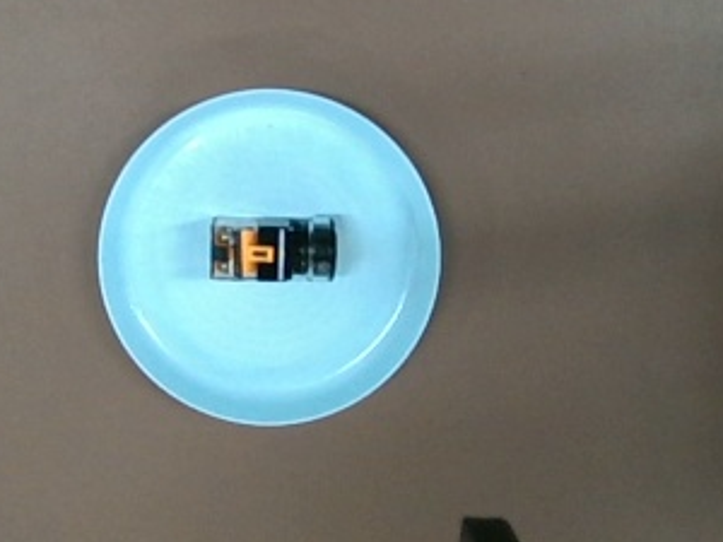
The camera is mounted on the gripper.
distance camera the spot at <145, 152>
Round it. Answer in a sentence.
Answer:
The distance between the lens and the spot at <145, 152> is 0.49 m.
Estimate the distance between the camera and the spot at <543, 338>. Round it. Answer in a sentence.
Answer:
The camera is separated from the spot at <543, 338> by 0.55 m.
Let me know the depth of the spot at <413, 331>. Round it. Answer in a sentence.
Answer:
As far as I can tell, the spot at <413, 331> is 0.53 m from the camera.
